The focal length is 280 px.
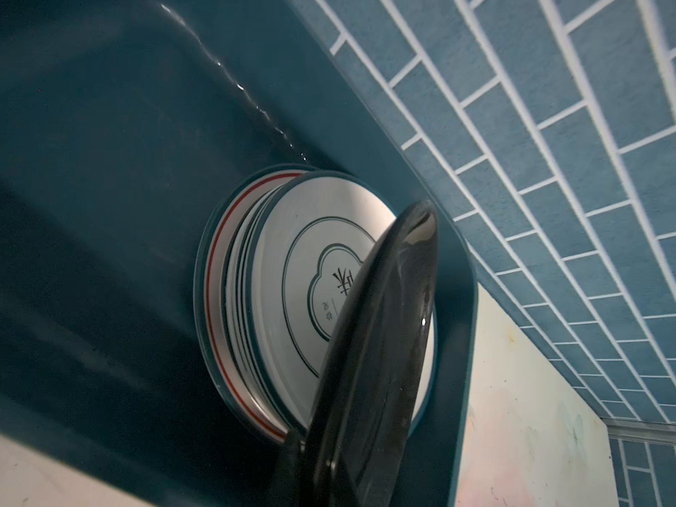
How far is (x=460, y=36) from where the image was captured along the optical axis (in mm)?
273

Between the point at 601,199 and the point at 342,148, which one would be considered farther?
the point at 601,199

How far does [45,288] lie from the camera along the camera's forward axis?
0.408 ft

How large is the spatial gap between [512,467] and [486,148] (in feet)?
1.208

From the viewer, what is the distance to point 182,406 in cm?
14.8

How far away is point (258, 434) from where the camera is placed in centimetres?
14.7

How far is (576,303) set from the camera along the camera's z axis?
46.6 cm

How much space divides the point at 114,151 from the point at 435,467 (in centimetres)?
27.7

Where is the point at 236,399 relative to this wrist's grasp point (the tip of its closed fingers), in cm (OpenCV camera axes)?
(-4.4, 1.5, 5.3)

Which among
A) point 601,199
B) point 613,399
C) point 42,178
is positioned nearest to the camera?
point 42,178

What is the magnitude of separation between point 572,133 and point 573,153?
0.022m

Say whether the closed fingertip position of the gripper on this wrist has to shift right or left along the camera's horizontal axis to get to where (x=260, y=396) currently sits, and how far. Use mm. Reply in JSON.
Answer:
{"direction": "left", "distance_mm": 31}

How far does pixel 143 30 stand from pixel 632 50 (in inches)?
14.21

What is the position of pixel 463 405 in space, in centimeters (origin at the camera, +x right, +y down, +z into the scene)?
(8.9, 10.3, 20.7)

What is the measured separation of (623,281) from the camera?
413 millimetres

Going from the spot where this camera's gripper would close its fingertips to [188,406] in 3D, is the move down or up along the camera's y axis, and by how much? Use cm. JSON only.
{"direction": "down", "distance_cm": 2.4}

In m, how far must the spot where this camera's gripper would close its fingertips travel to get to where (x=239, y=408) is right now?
0.071

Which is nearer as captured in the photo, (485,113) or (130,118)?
(130,118)

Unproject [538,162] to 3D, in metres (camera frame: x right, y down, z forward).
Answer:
(0.207, -0.087, 0.331)

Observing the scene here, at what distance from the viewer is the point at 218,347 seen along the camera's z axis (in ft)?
0.470

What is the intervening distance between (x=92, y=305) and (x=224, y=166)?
4.82 inches

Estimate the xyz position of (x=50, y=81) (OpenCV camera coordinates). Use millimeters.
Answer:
(-162, -91, 151)

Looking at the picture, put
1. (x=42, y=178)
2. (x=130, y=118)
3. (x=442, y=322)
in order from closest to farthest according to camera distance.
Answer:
(x=42, y=178)
(x=130, y=118)
(x=442, y=322)

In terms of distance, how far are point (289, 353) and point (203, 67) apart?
0.699 ft

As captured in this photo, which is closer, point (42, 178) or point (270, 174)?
point (42, 178)

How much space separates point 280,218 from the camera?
168mm

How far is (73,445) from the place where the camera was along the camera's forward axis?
0.071 meters
